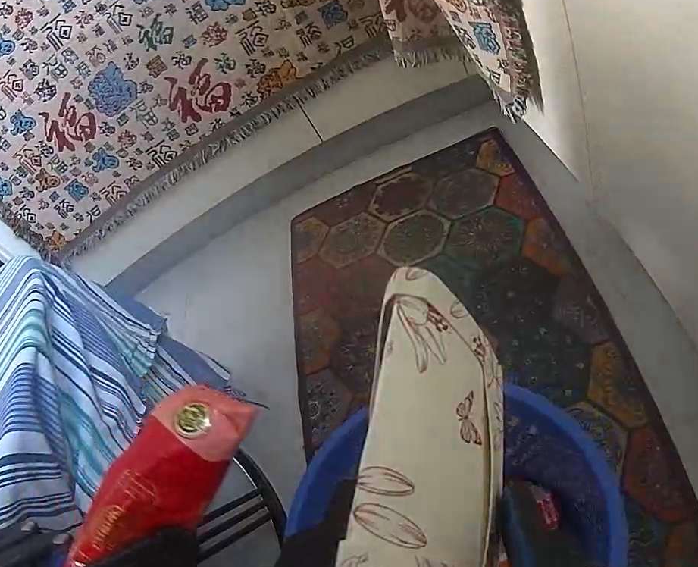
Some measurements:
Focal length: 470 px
From where this photo was taken, how far away is the point at column 583, row 43? A rough figure will do.
Answer: 36 cm
Is the flattened floral paper carton seen at column 431, row 450 less than 7 cm from the camera? True or false?
Answer: false
How far away does the point at column 486, row 71 sit from the point where this was shot? A rough figure will do.
Answer: 61 cm
From the point at column 298, row 423, how far is the flattened floral paper carton seen at column 431, row 450? A rough figure will do.
Answer: 62 cm
Find the depth of the point at column 89, row 84. A rough figure will do.
Answer: 72 cm
What depth would a depth sensor at the camera report for the point at column 456, row 233? A rough figure will do.
Answer: 76 cm
Guess how far the point at column 368, row 86 is from the lens. A rough figure will do.
Answer: 85 cm
